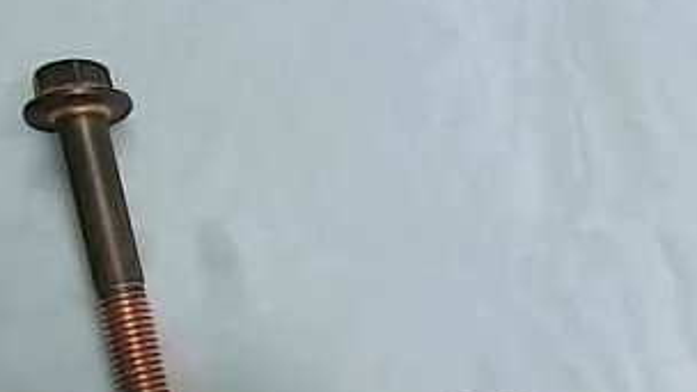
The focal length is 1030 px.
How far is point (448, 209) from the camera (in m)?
0.20
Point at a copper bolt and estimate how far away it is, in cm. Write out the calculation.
Pixel: (74, 102)
Opposite edges: (61, 61), (164, 370)
Size in the image = sqrt((164 - 61)**2 + (370 - 61)**2) = 326 px
Physical size ~ 6.1 cm
Distance = focal length * physical size / size in the image = 1030 * 6.1 / 326 = 19.3 cm
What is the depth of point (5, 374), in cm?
20.3
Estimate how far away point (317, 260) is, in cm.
20.2
